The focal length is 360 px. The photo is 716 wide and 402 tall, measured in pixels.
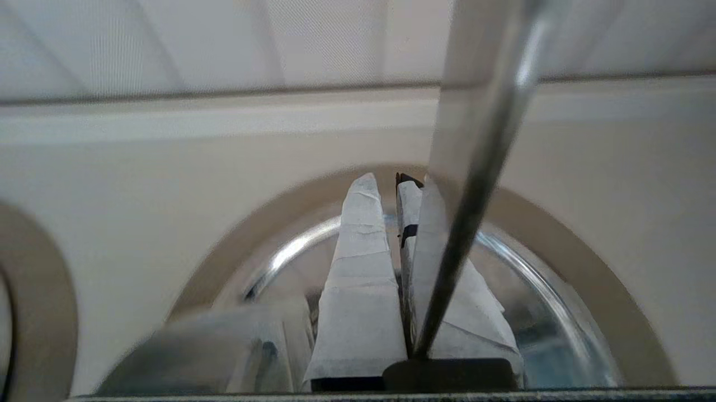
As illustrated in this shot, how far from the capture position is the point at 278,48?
0.829 feet

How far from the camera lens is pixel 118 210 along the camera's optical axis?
267 millimetres

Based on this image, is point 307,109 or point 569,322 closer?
point 569,322

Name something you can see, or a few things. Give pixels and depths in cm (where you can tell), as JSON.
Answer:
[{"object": "ladle handle", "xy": [476, 184]}, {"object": "lid", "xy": [564, 328], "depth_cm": 21.4}]

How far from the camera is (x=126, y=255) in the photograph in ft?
0.819

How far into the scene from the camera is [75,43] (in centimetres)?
24.9

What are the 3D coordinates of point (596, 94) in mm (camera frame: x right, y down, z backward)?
(185, -85, -280)

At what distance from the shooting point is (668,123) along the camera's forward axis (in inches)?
11.47

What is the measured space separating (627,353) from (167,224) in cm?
31.0

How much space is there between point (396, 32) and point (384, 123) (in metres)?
0.069

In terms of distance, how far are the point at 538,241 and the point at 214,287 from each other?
0.216 meters

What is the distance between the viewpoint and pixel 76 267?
9.73 inches

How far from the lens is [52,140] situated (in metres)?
0.294

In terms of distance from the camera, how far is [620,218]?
10.01 inches

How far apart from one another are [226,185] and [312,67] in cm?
10.9

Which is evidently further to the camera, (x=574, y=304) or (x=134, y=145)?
(x=134, y=145)

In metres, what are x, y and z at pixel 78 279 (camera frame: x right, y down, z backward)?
(-0.191, 0.053, -0.243)
